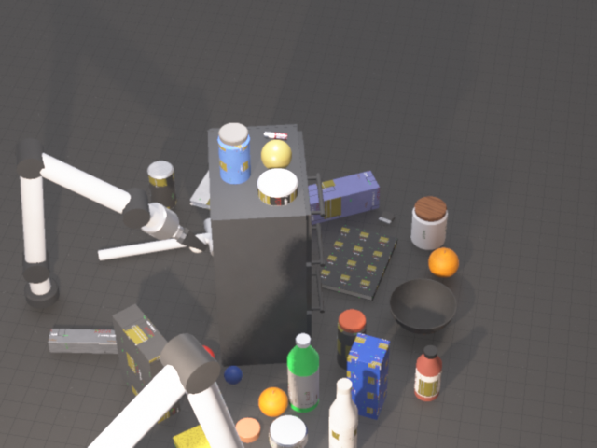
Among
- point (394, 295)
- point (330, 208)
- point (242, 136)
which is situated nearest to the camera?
point (242, 136)

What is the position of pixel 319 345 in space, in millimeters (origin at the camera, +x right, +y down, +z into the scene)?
(49, 286, 3151)

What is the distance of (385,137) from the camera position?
3.669 metres

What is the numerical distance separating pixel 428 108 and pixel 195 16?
2.645ft

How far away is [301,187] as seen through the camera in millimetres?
2840

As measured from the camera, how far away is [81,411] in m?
3.022

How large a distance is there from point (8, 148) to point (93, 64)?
411mm

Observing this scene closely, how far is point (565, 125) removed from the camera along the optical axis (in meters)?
3.698

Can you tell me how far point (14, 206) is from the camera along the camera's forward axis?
3.490m

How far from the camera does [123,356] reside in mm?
2994

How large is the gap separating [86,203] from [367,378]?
39.20 inches

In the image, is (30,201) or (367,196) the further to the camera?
(367,196)

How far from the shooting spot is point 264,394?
9.781 feet

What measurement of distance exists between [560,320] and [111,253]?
1108mm

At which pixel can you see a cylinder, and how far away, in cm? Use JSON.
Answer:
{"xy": [248, 429], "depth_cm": 295.7}

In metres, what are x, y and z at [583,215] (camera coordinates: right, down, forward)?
(0.732, -0.023, 3.451)

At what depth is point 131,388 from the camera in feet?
10.018

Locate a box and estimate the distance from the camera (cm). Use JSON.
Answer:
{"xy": [139, 351], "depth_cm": 287.1}

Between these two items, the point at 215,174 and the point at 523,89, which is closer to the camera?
the point at 215,174
